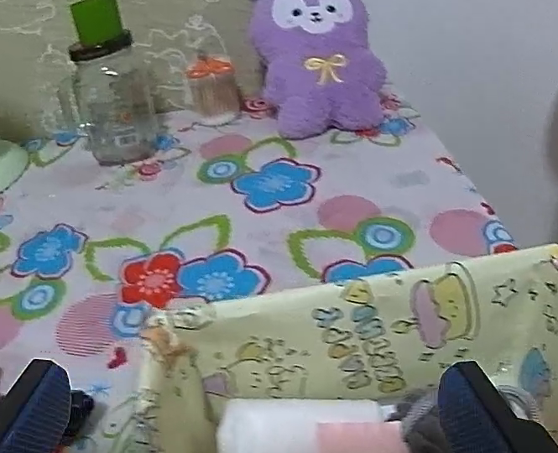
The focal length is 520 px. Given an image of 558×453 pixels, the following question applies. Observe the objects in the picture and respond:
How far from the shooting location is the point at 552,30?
0.661 meters

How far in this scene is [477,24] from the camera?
65.2 cm

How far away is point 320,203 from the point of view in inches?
17.75

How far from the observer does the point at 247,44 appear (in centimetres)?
64.2

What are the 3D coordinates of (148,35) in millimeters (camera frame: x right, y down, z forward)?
(-166, -247, 621)

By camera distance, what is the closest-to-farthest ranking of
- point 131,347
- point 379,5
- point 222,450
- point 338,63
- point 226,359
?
point 222,450 → point 226,359 → point 131,347 → point 338,63 → point 379,5

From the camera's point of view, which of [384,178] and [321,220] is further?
[384,178]

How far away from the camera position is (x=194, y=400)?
8.70 inches

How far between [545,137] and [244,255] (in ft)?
2.013

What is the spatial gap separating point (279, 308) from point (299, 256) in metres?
0.179

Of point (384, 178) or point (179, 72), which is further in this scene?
point (179, 72)

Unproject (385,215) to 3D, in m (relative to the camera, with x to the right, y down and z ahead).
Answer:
(0.088, -0.009, 0.424)

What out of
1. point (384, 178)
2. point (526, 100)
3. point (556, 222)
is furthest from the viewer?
point (556, 222)

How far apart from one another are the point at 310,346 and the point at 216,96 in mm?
432

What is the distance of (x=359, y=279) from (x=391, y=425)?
6.5 centimetres

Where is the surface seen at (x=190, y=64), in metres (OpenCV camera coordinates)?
(-0.114, -0.213, 0.648)

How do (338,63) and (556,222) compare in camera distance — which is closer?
(338,63)

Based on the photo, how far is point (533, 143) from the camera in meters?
0.766

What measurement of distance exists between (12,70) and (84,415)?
538 mm

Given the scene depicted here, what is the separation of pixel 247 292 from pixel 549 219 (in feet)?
2.351

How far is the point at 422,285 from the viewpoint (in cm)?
21.7

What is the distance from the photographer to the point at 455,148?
758 mm

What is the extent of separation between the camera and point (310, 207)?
1.465 feet
